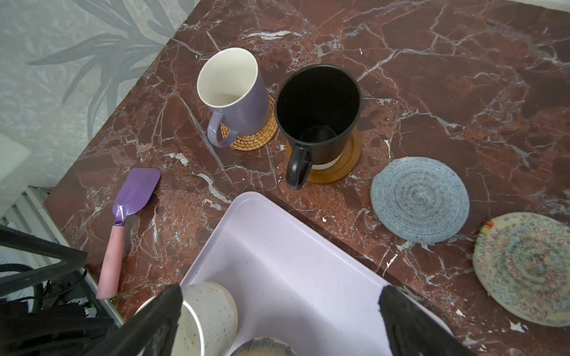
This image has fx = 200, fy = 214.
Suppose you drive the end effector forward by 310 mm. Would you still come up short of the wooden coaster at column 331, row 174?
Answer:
no
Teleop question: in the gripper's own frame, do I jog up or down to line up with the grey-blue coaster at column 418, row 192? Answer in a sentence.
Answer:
In the gripper's own frame, pointing straight at the grey-blue coaster at column 418, row 192 requires the gripper to move down.
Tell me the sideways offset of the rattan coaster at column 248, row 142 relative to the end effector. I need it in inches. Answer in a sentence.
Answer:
To line the gripper up with the rattan coaster at column 248, row 142, it needs to move 1.7 in left.
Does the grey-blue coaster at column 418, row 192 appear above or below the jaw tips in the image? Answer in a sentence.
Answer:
The grey-blue coaster at column 418, row 192 appears above the jaw tips in the image.
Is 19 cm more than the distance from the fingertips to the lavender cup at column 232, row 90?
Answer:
no
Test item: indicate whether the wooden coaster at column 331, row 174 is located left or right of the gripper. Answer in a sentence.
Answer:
Measured against the claw, the wooden coaster at column 331, row 174 lies right.
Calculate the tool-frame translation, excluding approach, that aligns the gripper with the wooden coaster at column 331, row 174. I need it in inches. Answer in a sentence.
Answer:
In the tool frame, pointing the fingers straight at the wooden coaster at column 331, row 174 calls for a shift of 3.1 in right and 1.4 in down.
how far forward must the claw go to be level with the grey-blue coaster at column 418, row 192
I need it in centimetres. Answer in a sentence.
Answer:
The grey-blue coaster at column 418, row 192 lies ahead of the gripper tips, along the gripper axis, by 15.9 cm.
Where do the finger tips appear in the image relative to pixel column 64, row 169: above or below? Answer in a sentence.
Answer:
The finger tips appear below pixel column 64, row 169 in the image.
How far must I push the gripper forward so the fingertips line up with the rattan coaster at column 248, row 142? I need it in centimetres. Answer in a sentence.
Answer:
To be level with the rattan coaster at column 248, row 142, the gripper must still advance 26.3 cm.
